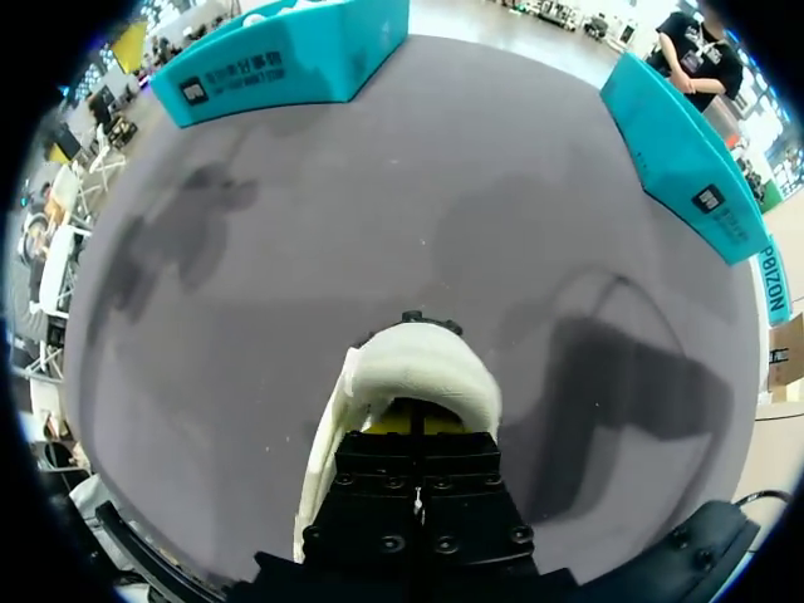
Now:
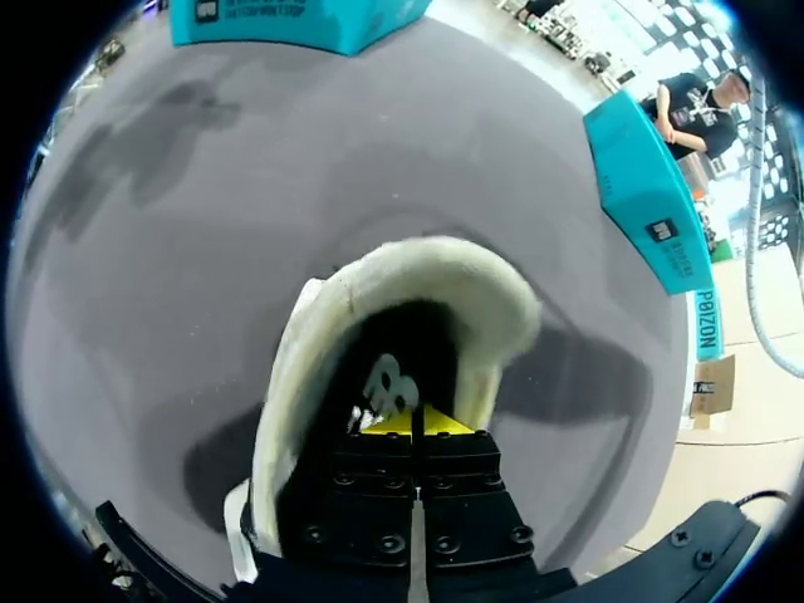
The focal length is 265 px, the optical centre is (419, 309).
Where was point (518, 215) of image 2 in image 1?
[556, 227]
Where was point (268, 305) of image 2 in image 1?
[322, 370]
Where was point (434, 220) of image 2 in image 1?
[467, 257]
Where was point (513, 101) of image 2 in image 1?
[523, 99]
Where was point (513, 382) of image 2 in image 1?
[572, 407]
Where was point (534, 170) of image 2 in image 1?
[564, 170]
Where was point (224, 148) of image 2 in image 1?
[253, 228]
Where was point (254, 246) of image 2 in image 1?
[300, 318]
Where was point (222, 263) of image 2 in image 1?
[275, 336]
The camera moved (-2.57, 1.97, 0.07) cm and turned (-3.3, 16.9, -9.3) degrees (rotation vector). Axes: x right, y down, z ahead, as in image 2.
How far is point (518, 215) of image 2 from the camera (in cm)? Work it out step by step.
Same point in image 1: (556, 227)
Lens distortion: too large to triangulate
Depth: about 23.2 cm
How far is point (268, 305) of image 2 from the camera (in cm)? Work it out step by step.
Same point in image 1: (322, 370)
Lens distortion: too large to triangulate
Depth: about 14.4 cm
